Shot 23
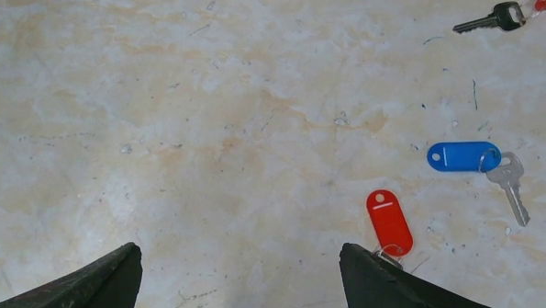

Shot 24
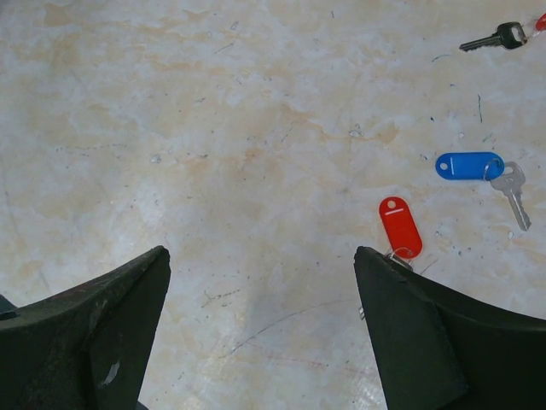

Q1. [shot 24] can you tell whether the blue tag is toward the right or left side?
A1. right

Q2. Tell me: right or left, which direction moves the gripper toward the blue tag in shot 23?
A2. right

